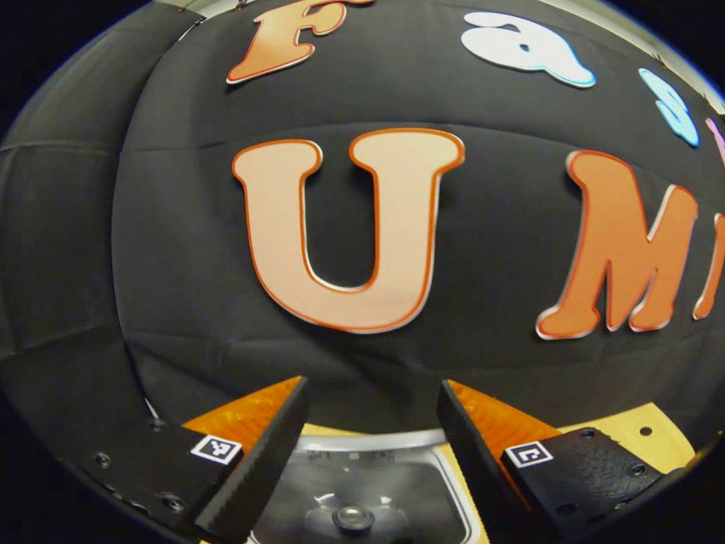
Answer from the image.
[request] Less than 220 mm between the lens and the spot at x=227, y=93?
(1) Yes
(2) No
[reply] (2)
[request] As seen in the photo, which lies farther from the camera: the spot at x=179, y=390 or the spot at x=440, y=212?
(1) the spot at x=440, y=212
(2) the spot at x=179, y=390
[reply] (2)
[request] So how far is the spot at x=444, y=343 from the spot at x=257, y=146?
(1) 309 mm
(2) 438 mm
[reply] (2)
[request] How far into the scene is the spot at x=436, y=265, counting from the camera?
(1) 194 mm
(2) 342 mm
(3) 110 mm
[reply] (2)
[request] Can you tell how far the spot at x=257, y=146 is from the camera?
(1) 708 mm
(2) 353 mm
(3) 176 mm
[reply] (2)
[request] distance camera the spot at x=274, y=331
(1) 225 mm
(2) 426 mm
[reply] (2)
